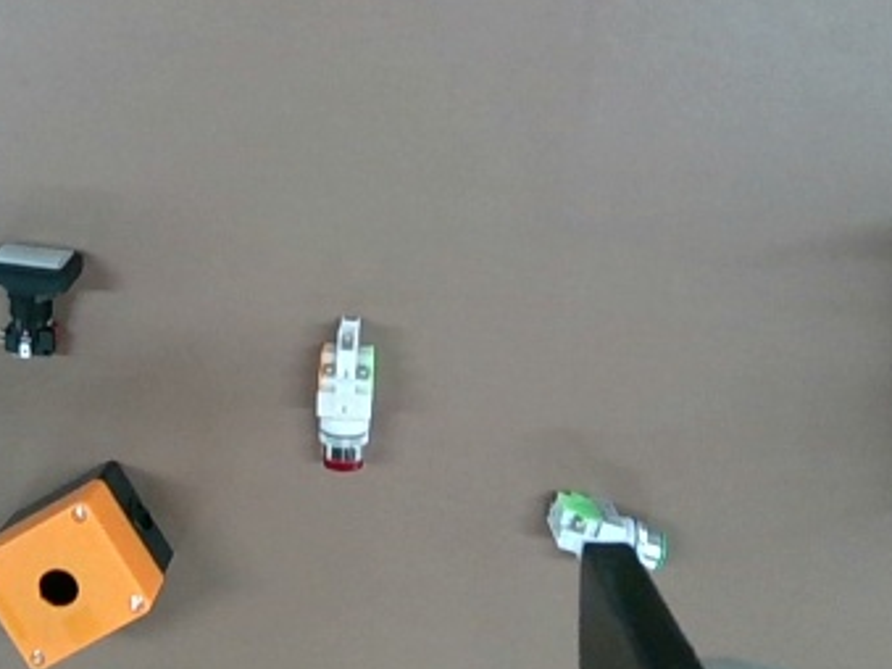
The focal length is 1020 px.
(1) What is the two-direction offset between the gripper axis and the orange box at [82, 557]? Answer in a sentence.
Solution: You'd move 0.133 m to the left and 0.168 m down.
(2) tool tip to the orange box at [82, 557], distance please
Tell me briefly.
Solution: Roughly 0.422 m.
